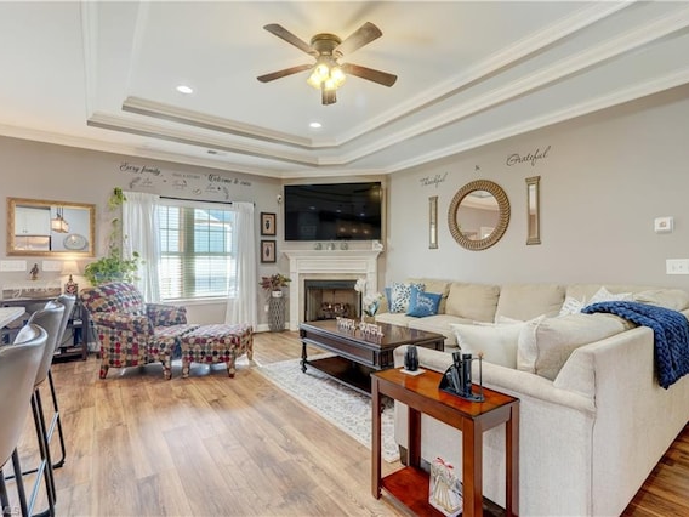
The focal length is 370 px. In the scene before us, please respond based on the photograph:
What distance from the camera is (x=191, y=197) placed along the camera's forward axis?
17.9 ft

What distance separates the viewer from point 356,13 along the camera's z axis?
2463mm

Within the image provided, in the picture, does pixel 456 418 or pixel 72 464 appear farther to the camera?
pixel 72 464

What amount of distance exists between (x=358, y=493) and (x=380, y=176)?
479 cm

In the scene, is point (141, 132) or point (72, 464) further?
point (141, 132)

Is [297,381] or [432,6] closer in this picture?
[432,6]

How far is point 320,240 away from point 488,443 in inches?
184

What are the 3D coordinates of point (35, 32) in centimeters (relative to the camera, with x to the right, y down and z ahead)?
(-206, -151, 254)

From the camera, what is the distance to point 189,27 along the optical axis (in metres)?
2.62

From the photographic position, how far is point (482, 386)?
5.39 ft

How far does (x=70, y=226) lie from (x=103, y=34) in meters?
2.86

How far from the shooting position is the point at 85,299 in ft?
12.0

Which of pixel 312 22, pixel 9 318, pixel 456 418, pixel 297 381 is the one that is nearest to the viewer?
pixel 456 418

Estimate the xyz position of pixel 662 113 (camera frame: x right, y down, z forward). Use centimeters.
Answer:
(267, -121, 301)

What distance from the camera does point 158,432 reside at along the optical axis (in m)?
2.56

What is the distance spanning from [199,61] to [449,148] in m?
3.08

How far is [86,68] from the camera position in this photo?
3.01 metres

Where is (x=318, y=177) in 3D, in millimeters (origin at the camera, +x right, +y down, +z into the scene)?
(-420, -1327, 6090)

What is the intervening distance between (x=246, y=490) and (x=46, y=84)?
11.9 ft

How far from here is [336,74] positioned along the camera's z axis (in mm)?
2753

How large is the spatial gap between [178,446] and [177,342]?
1553 mm

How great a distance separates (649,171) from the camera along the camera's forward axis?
3.09 m

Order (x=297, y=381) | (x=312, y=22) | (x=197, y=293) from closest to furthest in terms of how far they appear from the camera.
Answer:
(x=312, y=22), (x=297, y=381), (x=197, y=293)
